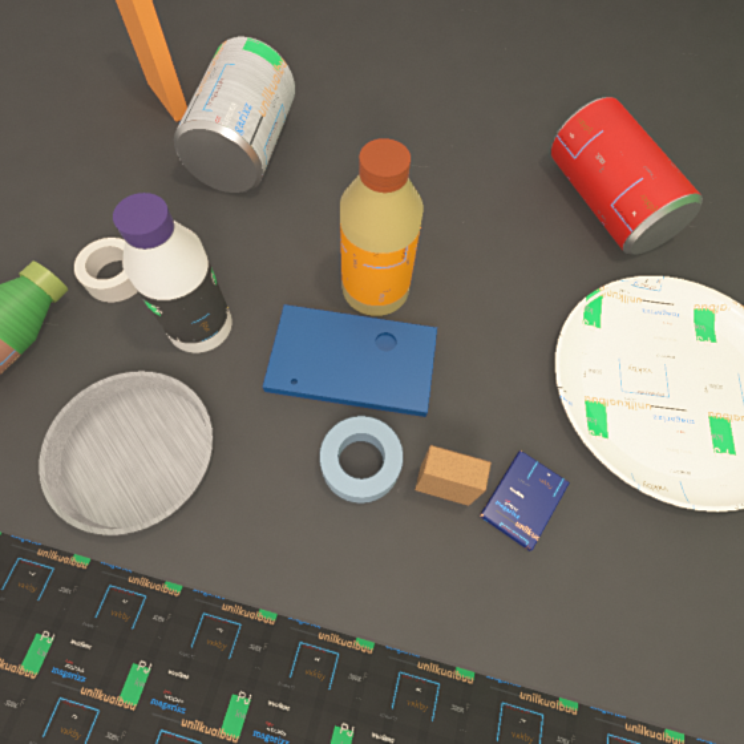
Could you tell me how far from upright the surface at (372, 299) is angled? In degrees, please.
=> 0
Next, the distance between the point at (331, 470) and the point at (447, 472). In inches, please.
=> 3.1
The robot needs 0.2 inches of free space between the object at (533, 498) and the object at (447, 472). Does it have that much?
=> Yes.
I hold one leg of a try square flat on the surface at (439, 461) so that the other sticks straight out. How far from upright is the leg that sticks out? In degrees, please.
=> 0
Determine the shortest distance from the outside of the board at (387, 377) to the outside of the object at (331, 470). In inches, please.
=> 0.5
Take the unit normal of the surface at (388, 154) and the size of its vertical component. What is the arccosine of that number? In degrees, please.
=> 0
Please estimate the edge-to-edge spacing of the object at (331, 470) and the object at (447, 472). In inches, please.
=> 0.5
